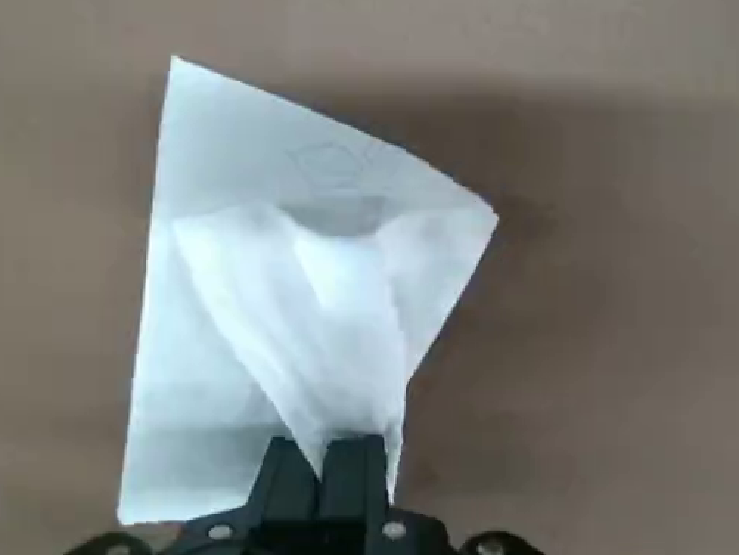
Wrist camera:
Prompt: More than 9 centimetres between the camera and the white tissue @ 285,284? Return JSON.
Response: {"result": true}

Prompt: Is the distance from the camera to the spot at pixel 608,554 greater than the distance to the spot at pixel 337,73? Return JSON.
Response: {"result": true}

Prompt: The spot at pixel 241,440 is it farther from camera than the spot at pixel 339,496? Return JSON.
Response: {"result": true}

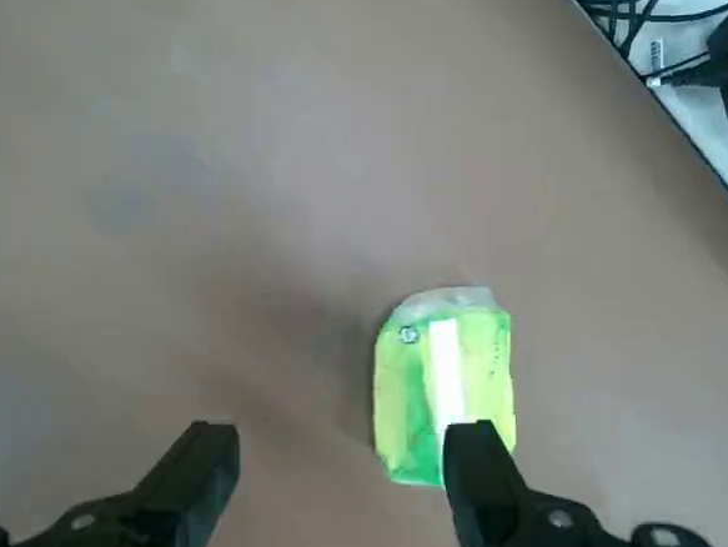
Prompt: More than 80 centimetres between the camera and the pack @ 445,385? Return JSON.
Response: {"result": false}

Prompt: Is the distance from the camera to the spot at pixel 440,341 greater than the distance to the spot at pixel 643,31? Return JSON.
Response: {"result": false}

Prompt: The spot at pixel 331,38 is it farther from camera than the spot at pixel 393,531? Return JSON.
Response: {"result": false}

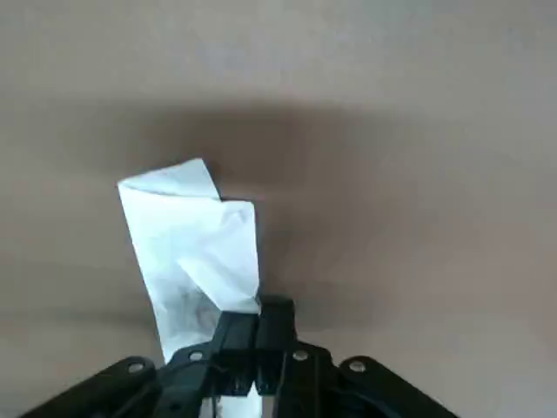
Prompt: More than 30 centimetres between the camera and the white tissue @ 194,239? Return JSON.
Response: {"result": false}

Prompt: Is the distance from the camera to the spot at pixel 446,23 greater than the distance to the spot at pixel 389,278? Return JSON.
Response: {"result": false}

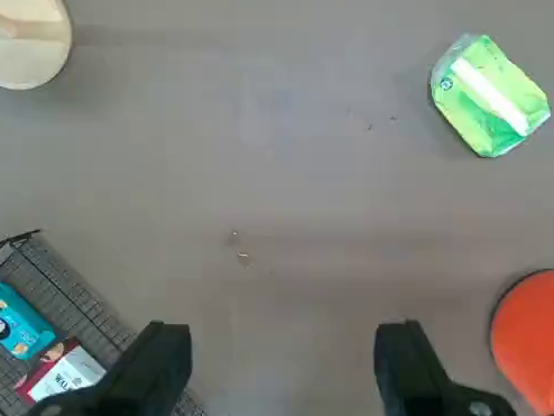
Prompt: More than 90 centimetres between the camera and the spot at pixel 178,209? Return JSON.
Response: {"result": false}

